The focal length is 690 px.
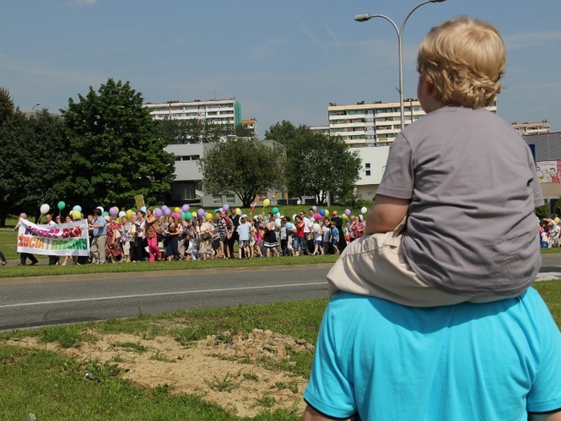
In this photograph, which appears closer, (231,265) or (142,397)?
(142,397)

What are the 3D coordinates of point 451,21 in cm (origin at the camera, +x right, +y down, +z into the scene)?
(53, -59, 215)

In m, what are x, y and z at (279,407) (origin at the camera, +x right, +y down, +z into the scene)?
(-0.01, 1.44, 5.00)

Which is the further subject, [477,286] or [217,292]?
[217,292]

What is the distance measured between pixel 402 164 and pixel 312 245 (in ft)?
85.2

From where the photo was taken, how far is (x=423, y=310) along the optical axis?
79.2 inches

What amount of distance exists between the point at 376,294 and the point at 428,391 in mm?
313

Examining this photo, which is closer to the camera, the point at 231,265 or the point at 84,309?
the point at 84,309

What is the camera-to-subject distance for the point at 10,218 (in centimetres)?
6998

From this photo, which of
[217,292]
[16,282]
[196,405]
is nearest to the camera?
[196,405]

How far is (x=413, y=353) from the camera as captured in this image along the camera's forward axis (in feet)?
6.47

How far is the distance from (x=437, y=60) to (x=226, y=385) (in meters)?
3.91

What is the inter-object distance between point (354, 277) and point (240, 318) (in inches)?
258

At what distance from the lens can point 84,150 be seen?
6435 centimetres

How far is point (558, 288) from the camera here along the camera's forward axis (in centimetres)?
1241

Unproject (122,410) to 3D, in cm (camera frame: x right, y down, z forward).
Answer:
(-114, 144, 492)

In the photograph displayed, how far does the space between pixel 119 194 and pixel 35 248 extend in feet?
141

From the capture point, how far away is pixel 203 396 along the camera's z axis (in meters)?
5.20

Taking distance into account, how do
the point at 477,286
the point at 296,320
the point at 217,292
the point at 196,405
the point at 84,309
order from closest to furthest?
the point at 477,286, the point at 196,405, the point at 296,320, the point at 84,309, the point at 217,292

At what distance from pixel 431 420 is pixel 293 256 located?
71.2 ft

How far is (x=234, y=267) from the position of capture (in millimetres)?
19073

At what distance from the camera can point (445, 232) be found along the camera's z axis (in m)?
1.96

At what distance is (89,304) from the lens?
1157cm
